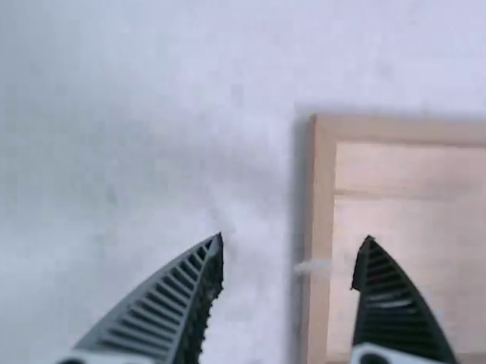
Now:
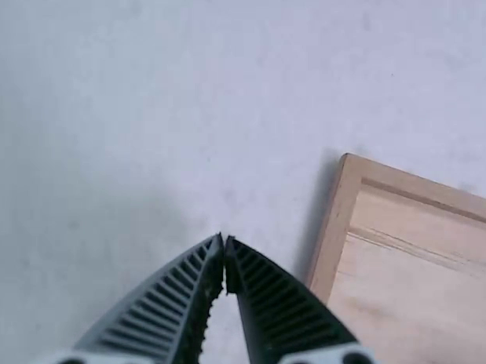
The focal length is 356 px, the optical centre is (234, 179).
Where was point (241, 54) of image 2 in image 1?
out of view
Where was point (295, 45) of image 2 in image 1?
out of view
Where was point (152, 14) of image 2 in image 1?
out of view
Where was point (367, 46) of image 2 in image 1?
out of view
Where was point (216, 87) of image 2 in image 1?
out of view
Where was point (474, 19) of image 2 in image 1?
out of view
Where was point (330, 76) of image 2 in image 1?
out of view
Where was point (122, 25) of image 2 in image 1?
out of view
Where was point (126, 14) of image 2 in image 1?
out of view
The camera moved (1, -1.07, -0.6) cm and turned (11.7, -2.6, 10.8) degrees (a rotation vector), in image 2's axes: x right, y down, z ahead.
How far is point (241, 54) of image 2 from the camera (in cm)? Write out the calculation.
In image 1: out of view, so can't triangulate
Depth by eye: about 17.3 cm
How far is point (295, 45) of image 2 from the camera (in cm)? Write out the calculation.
In image 1: out of view, so can't triangulate
Depth by eye: about 17.6 cm
